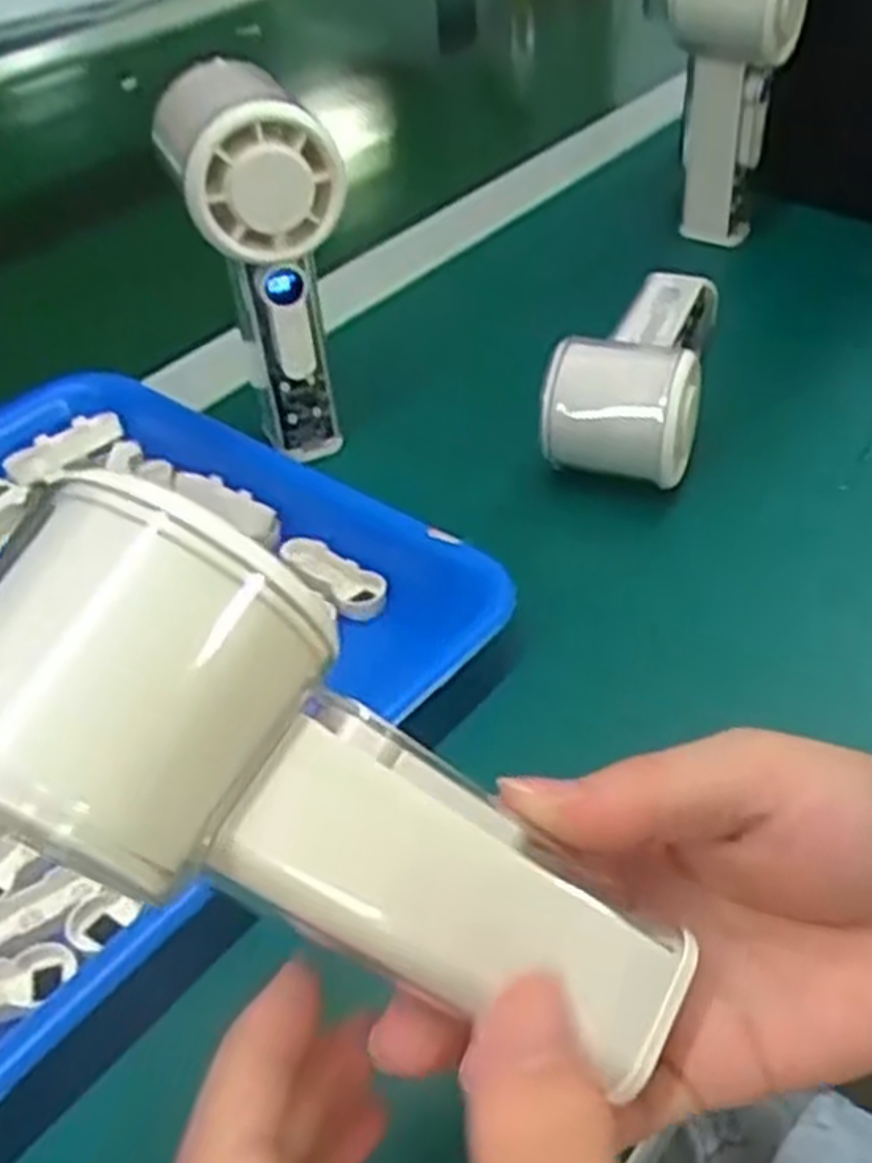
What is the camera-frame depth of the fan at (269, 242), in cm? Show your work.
Edges: (189, 67), (341, 448)
Physical span parallel to the image plane ≈ 16.7 cm
Apparent span = √((341 - 189)² + (448 - 67)²) = 410 px
Focal length ≈ 1100 px
Distance = focal length · physical span / apparent span = 1100 · 16.7 / 410 = 44.8 cm
